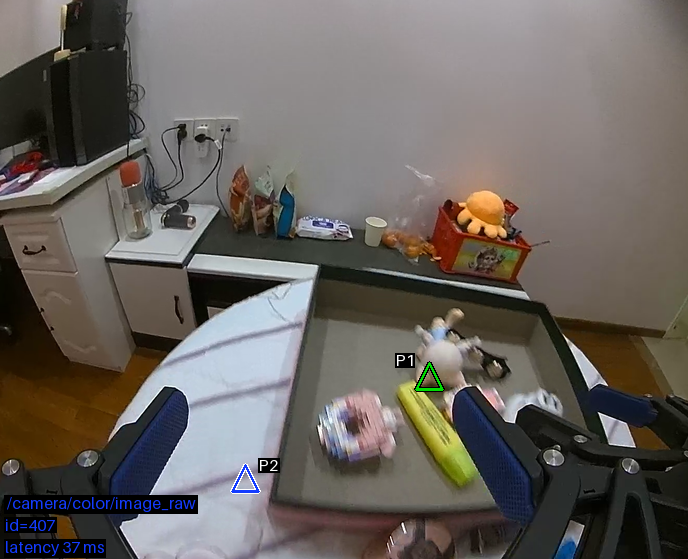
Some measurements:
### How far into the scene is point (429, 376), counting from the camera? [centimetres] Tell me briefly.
27.8 centimetres or so.

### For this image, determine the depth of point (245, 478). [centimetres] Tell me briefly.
Roughly 19.2 centimetres.

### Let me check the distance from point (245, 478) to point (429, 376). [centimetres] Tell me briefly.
18.1 centimetres

